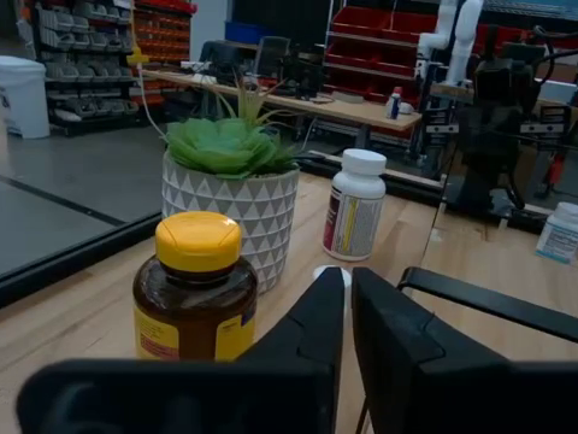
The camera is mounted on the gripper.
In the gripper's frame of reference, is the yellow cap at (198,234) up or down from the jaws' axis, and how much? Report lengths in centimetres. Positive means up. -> -2.3
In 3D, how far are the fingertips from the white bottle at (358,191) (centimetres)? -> 35.1
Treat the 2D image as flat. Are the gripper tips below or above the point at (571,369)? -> above
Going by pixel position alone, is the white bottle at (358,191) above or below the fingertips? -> above
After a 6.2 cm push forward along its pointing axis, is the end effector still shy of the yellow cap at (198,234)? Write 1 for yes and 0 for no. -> 1
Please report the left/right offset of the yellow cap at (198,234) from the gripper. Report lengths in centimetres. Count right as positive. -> -7.4
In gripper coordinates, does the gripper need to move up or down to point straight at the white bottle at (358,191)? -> down
